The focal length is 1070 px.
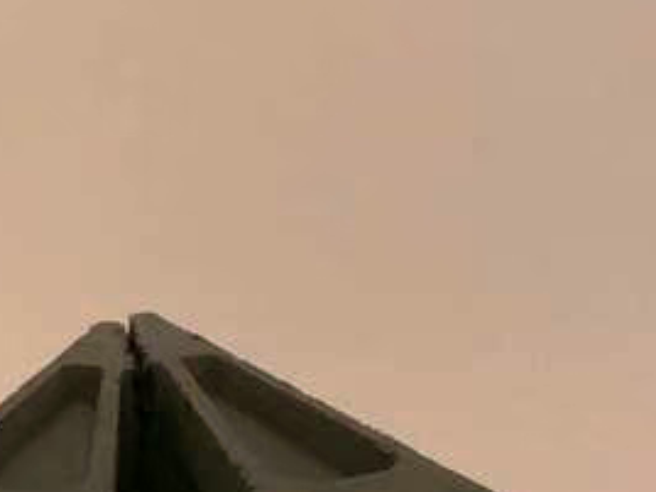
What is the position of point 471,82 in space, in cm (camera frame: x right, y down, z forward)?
(7.4, -9.0, 61.2)

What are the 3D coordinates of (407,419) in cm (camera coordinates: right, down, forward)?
(4.5, 10.7, 69.9)

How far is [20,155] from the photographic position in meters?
0.586

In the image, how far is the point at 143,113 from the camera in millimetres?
586

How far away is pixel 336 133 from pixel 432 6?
85mm

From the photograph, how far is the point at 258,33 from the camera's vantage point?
0.578 metres

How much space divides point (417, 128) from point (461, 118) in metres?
0.024

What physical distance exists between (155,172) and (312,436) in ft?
1.674

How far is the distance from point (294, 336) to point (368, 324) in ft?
0.145

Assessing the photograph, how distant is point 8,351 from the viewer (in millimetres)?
632

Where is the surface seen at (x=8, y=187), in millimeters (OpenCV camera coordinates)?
(-182, -33, 591)

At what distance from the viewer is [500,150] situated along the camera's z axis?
63.1 centimetres

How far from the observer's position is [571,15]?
0.609 meters

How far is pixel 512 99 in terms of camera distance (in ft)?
2.037

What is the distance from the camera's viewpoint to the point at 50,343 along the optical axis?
634 millimetres

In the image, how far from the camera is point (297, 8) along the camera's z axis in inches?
22.69

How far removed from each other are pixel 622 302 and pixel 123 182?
0.305 metres
